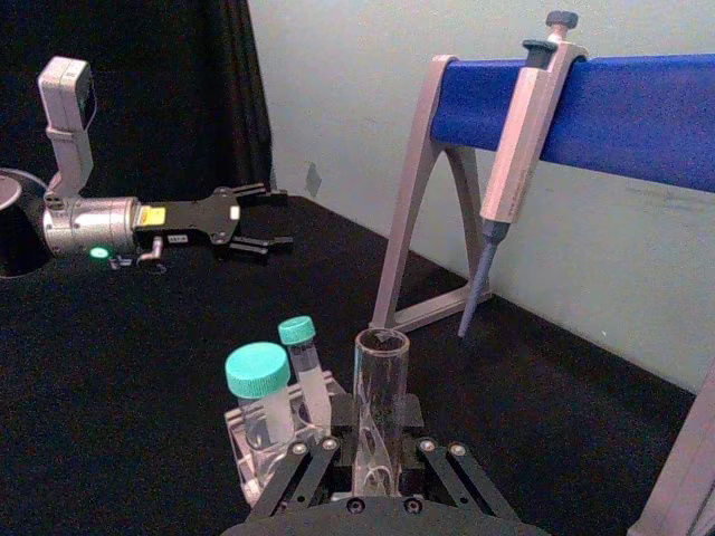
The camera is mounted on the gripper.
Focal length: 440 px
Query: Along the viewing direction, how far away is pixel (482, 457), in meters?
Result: About 0.325 meters.
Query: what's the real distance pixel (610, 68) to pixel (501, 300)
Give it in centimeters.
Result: Approximately 30.7 centimeters.
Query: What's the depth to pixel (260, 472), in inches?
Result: 10.2 inches, roughly.
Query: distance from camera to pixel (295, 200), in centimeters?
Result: It's roughly 94.3 centimeters from the lens.
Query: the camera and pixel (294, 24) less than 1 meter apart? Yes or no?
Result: yes
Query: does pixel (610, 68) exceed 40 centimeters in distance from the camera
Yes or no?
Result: no
